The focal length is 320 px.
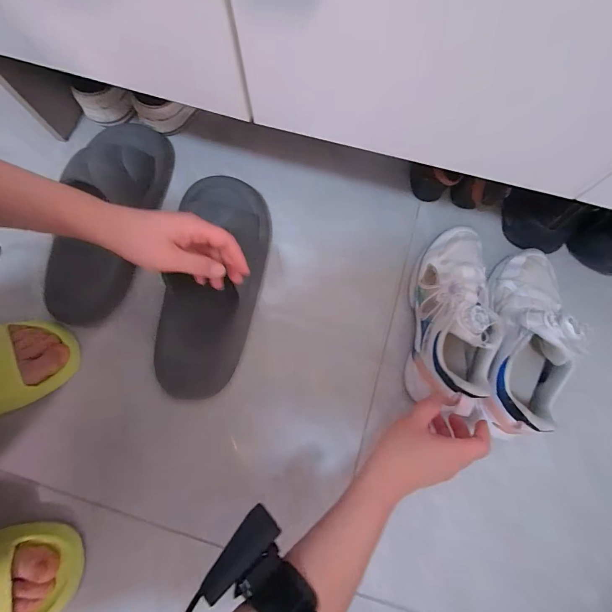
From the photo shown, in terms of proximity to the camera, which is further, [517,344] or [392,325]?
[392,325]

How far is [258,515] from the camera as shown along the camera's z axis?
0.916ft

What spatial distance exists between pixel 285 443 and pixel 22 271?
461mm

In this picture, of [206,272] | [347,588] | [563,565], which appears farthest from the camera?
[563,565]

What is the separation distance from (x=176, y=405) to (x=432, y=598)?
384mm

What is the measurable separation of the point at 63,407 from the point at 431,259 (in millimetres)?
520

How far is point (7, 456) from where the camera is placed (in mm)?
404

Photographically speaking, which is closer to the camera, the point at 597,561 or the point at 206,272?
the point at 206,272

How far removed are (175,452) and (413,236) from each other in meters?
0.440

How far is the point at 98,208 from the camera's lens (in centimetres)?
28.7

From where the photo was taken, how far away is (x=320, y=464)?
41.2 centimetres

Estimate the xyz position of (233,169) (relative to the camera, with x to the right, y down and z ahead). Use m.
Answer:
(-0.115, -0.217, 0.513)

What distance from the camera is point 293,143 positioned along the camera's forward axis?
49.9 centimetres

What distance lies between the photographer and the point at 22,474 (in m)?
0.401

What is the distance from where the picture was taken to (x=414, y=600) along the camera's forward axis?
0.374 meters

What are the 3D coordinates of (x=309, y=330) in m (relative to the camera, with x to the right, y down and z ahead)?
(0.006, 0.035, 0.467)

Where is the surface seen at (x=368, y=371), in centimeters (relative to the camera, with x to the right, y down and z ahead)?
(8.7, 9.0, 44.8)

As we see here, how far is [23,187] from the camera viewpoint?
0.266 metres

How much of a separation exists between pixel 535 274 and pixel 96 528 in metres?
0.625

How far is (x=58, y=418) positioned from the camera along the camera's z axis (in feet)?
1.379

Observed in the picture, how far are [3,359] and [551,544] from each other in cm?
69.4

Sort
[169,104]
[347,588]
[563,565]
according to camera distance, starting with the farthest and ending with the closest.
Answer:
[169,104], [563,565], [347,588]
